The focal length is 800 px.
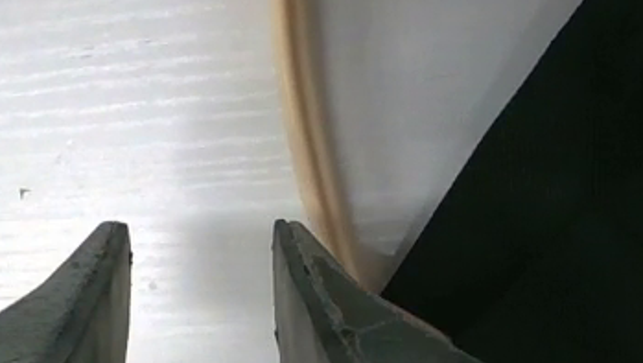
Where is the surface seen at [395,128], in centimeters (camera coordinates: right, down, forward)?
(1.5, -1.1, 17.3)

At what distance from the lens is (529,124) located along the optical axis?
0.169 m

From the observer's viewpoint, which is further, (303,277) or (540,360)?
(540,360)

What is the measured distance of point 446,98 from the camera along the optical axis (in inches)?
6.72

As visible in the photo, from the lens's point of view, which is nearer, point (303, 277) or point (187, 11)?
point (303, 277)

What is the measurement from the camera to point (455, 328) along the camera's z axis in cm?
17.8

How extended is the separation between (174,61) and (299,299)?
8.1 cm

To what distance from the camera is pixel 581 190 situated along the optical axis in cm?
17.1

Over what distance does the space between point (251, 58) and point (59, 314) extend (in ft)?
0.292

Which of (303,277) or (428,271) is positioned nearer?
(303,277)

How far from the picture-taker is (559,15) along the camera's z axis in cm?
16.6

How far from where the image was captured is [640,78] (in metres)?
0.165

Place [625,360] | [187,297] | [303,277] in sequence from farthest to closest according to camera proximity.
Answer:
1. [187,297]
2. [625,360]
3. [303,277]

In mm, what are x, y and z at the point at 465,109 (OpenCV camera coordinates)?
(29, -15, 171)

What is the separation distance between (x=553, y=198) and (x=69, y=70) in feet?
0.352

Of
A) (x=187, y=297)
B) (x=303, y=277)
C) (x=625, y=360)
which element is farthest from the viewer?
(x=187, y=297)

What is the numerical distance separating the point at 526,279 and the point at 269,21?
0.244ft

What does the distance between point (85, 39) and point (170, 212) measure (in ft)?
0.142

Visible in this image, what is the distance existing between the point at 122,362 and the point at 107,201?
2.41 inches

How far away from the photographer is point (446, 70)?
0.170m

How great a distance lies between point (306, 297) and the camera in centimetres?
10.5

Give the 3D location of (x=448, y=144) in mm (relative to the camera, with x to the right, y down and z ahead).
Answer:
(26, -8, 173)

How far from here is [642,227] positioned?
0.158 m
